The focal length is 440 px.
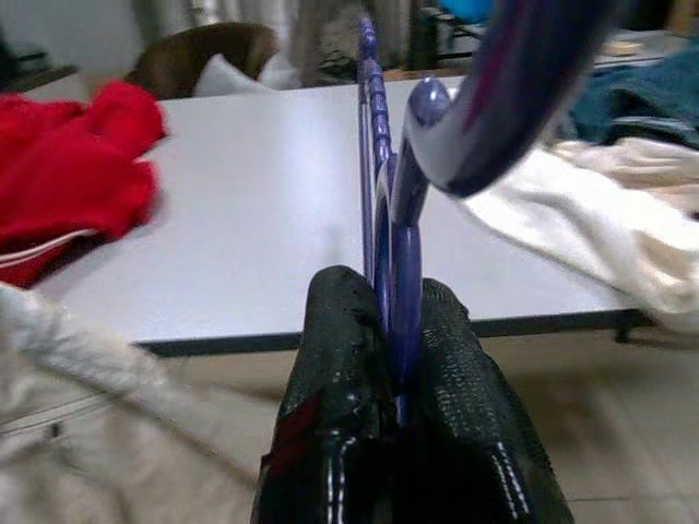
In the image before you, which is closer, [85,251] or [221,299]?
[221,299]

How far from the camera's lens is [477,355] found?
6.5 centimetres

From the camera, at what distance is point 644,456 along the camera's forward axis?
882 millimetres

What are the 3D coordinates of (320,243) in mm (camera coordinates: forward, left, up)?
(343, 22, 12)

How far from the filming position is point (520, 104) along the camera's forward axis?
4.2 centimetres

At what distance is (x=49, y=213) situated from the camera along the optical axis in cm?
35.0

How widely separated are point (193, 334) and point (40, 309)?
0.291ft

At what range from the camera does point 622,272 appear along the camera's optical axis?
0.839ft

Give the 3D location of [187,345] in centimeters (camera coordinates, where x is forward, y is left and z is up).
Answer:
(26.5, 9.7, -5.1)

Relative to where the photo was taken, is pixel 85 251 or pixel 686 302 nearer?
pixel 686 302

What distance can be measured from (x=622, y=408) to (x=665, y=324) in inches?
35.69

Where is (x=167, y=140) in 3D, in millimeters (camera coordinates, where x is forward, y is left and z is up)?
(600, 247, 163)

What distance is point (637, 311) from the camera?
0.789 feet

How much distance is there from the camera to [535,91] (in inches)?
1.61

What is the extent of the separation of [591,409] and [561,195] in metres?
0.844

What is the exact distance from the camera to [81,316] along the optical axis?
289mm

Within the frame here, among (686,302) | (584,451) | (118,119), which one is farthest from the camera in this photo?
(584,451)

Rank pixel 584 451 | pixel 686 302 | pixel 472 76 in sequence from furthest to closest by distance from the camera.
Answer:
pixel 584 451 → pixel 686 302 → pixel 472 76

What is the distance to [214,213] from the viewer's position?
15.87 inches

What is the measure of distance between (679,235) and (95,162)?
45.0 cm

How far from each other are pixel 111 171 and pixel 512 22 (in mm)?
433

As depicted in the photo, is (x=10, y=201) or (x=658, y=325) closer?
(x=658, y=325)

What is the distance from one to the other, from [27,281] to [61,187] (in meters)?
0.084
